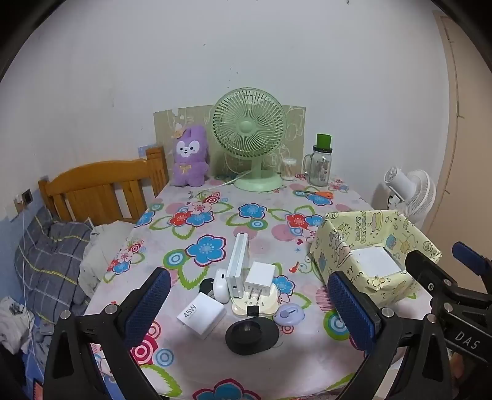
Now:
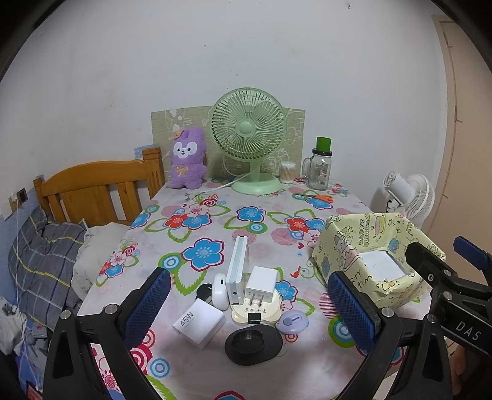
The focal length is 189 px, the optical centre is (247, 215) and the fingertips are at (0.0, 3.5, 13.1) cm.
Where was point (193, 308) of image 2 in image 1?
[196, 301]
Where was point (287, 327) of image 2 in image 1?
[284, 319]
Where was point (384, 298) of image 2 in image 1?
[375, 293]
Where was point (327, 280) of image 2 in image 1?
[323, 275]
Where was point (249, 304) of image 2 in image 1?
[248, 298]
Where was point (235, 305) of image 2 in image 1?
[235, 298]
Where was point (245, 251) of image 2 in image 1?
[246, 247]
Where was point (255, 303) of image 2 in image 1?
[254, 296]
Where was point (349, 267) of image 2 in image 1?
[342, 263]
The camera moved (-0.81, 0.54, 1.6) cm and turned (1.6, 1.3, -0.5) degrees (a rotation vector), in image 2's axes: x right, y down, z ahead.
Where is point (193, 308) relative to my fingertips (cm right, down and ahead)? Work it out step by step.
In image 1: (196, 301)
Lens distortion: too large to triangulate
Estimated depth ≈ 21.8 cm
Right of the camera ≈ -7.0 cm
Down from the camera ≈ 12.1 cm
Offset = (right, down, depth) - fingertips = (-7.0, 12.1, 21.8) - (0.0, 3.5, 13.1) = (-7.0, 8.6, 8.7) cm
Would closing now pinch that exact spot? no
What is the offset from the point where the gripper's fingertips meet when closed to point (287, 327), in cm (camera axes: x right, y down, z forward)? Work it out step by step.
In image 1: (284, 319)
Lens distortion: too large to triangulate
Estimated depth ≈ 21.0 cm
Right of the camera ≈ 5.2 cm
Down from the camera ≈ 14.5 cm
Offset = (right, down, depth) - fingertips = (5.2, 14.5, 21.0) - (0.0, 3.5, 13.1) = (5.2, 11.0, 7.9) cm
Would closing now pinch that exact spot? no
